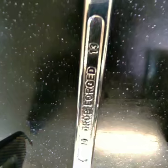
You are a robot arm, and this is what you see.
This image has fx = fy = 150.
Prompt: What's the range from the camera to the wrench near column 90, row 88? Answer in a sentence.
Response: The camera's distance to the wrench near column 90, row 88 comes out to 8.0 cm.

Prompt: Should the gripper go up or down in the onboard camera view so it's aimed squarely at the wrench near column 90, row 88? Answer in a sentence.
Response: In the camera picture, the jaws need to travel toward the wrench near column 90, row 88 by going up.

